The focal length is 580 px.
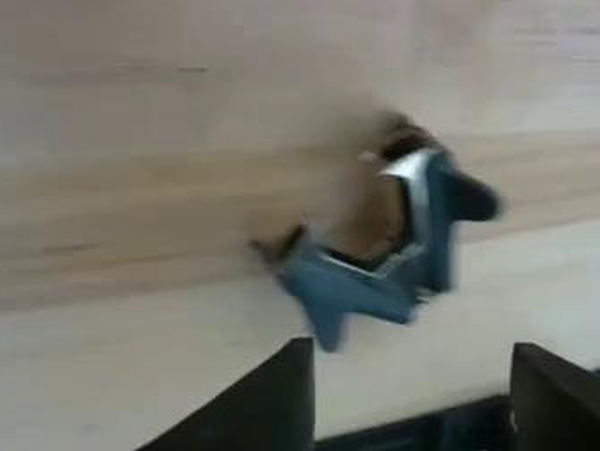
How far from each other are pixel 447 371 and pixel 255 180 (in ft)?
0.317

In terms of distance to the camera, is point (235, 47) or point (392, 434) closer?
point (235, 47)

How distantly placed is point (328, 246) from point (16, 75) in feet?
0.255

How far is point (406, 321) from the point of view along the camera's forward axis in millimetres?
158

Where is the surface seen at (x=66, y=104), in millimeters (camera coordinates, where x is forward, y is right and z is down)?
(123, -46, -24)

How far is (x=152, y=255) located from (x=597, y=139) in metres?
0.126

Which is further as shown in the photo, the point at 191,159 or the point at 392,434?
the point at 392,434

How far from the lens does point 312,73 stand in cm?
13.3

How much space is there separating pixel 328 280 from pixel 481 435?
105 mm

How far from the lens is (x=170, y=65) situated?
0.125 m

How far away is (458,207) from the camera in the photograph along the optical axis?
0.147 m

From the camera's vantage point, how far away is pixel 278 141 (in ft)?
0.452

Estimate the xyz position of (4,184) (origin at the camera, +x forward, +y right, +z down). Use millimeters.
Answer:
(128, -61, -8)

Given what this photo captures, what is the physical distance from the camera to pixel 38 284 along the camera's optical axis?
0.456 ft

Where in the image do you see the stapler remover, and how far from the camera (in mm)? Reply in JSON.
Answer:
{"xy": [431, 239], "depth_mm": 148}

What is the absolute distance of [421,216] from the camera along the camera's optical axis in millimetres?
143

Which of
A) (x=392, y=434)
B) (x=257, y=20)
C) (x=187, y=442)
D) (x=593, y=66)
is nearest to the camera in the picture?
(x=187, y=442)

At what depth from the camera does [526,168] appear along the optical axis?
15.8 centimetres
